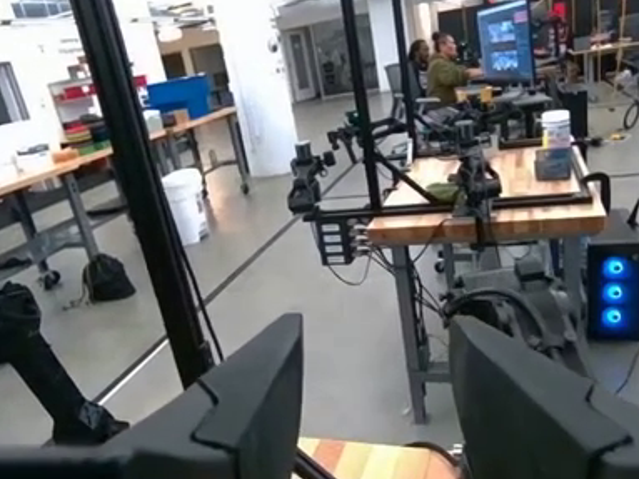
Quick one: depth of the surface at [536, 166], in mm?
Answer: about 2166 millimetres
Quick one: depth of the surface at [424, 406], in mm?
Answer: about 2264 millimetres
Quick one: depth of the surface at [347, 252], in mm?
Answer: about 2102 millimetres
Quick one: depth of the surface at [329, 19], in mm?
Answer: about 6171 millimetres
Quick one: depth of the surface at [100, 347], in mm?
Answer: about 3262 millimetres
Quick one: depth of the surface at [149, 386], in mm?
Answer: about 2784 millimetres
